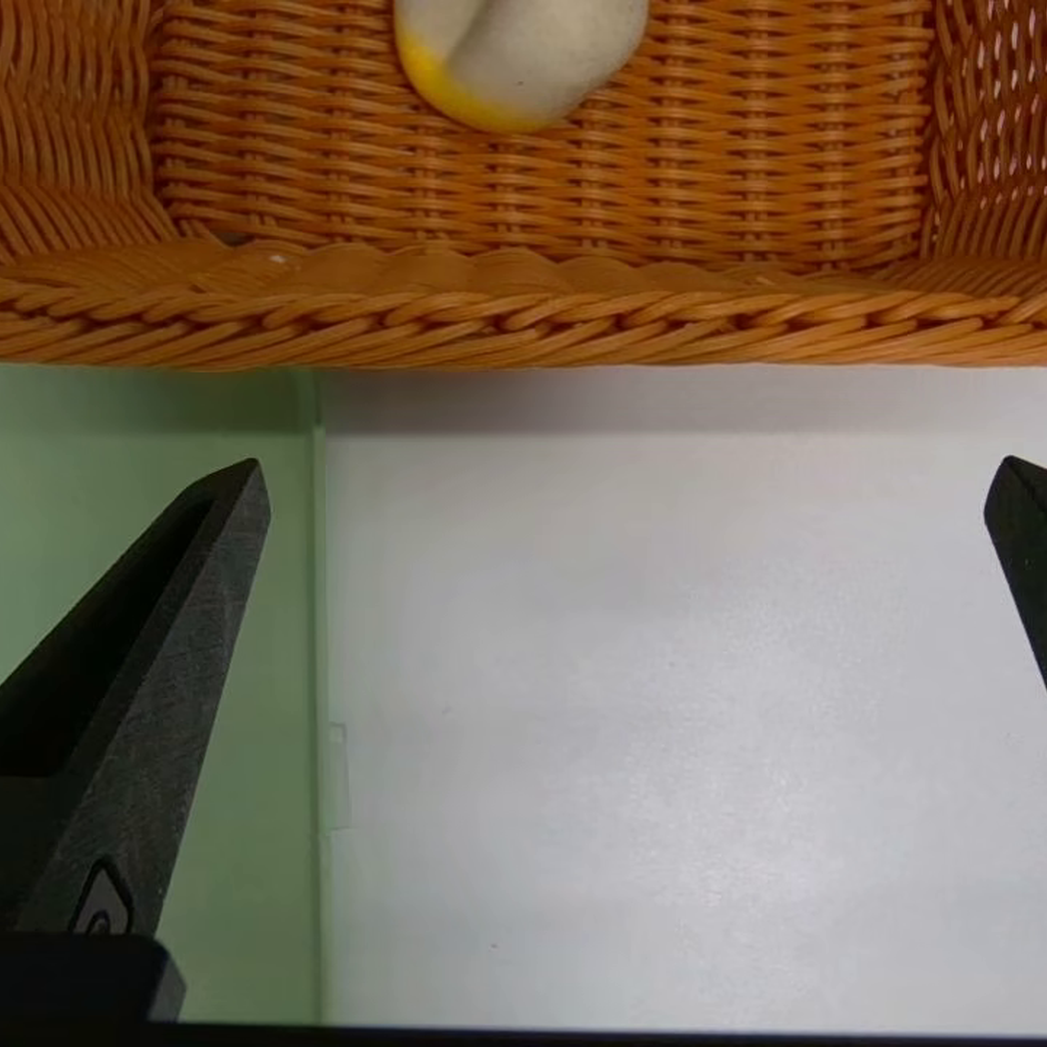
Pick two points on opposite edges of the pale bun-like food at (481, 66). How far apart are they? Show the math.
Physical size ≈ 5.8 cm
Endpoints: (403, 66), (621, 66)
Size in pixels = 621 − 403 = 218 px
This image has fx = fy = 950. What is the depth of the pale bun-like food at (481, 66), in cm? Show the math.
Depth = focal length × physical size ÷ size in pixels = 950 × 5.8 ÷ 218 = 25.3 cm
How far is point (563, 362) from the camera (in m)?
0.20
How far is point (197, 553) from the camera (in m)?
0.10
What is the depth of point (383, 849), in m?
0.28
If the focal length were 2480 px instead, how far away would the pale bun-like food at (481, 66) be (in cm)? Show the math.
Depth = focal length × physical size ÷ size in pixels = 2480 × 5.8 ÷ 218 = 66.0 cm
